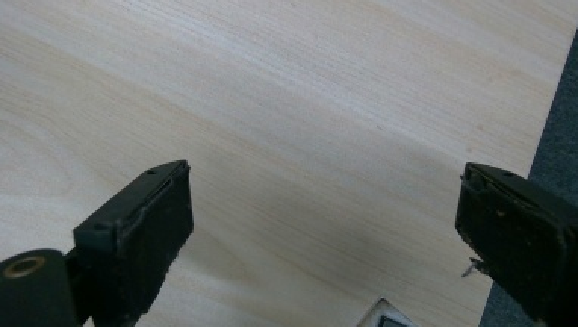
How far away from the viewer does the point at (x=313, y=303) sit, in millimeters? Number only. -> 126
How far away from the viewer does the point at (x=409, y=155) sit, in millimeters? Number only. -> 135
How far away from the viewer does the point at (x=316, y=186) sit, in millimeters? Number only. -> 132
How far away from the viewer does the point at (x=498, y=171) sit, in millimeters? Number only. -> 82
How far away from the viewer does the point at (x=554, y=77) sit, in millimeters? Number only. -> 142
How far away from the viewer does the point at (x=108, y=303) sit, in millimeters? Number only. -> 65
